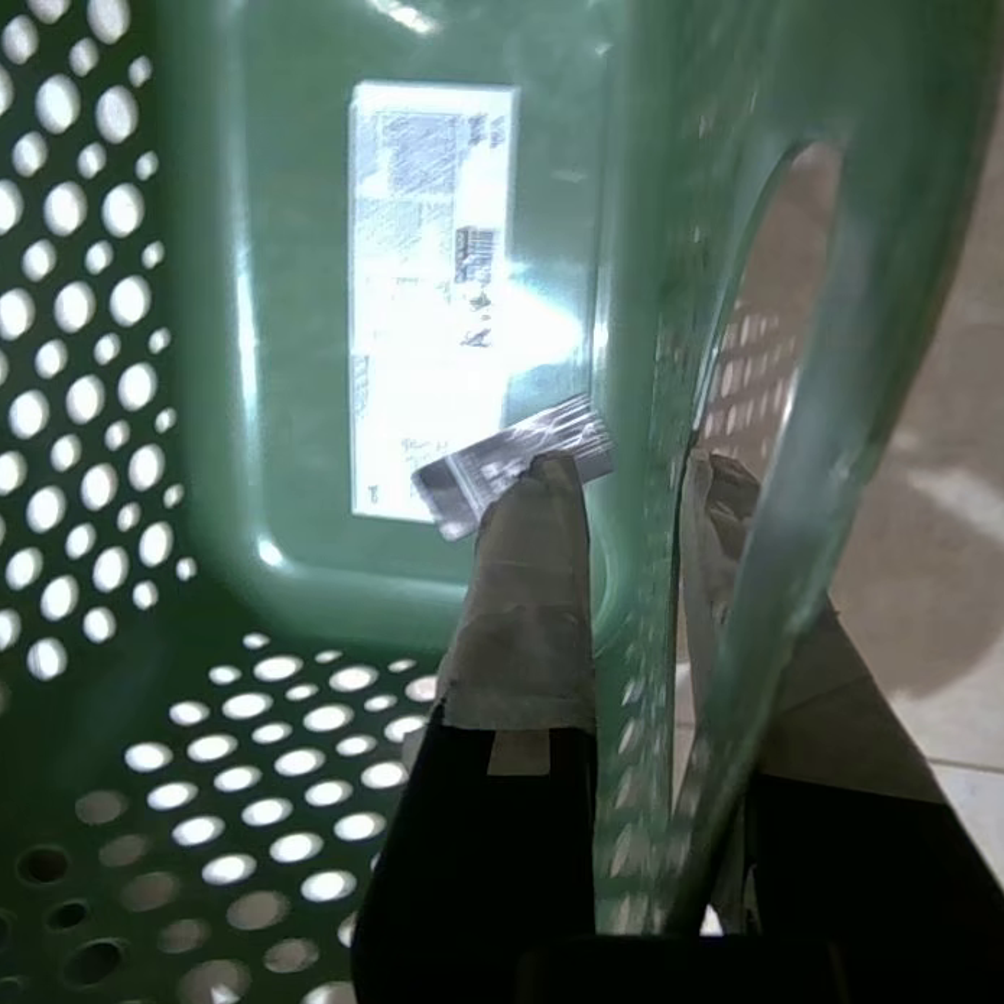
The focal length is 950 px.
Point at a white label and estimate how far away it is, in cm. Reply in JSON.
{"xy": [429, 127], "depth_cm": 35.5}
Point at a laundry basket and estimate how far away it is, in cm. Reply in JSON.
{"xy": [38, 616], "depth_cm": 30.2}
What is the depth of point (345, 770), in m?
0.318
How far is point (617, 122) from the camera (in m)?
0.332
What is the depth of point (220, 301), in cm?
37.1
